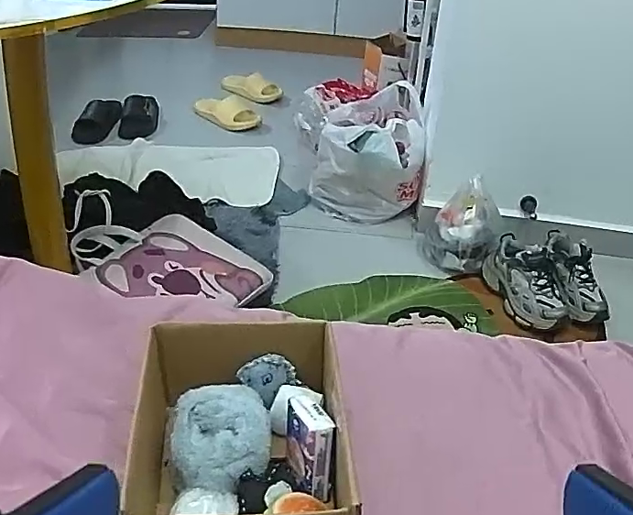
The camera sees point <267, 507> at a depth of 44.3 cm.
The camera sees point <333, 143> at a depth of 147.7 cm.
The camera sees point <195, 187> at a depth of 163.3 cm.
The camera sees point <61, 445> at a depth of 51.5 cm.
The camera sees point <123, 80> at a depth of 222.4 cm.
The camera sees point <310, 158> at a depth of 179.4 cm.
